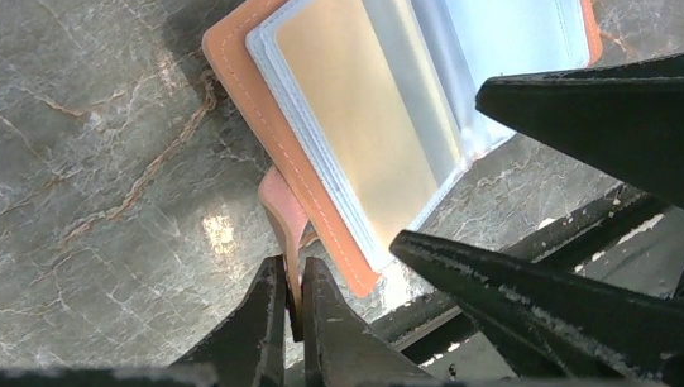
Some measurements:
**Question:** Depth to the surface at (x=360, y=335), please. (in m)
**Answer:** 0.092

**Question:** is the surface at (x=39, y=209) closer than 0.34 m to the camera
Answer yes or no.
**Answer:** yes

**Question:** Of the surface at (x=493, y=309) and the surface at (x=354, y=141), which lies nearer to the camera?
**Answer:** surface at (x=493, y=309)

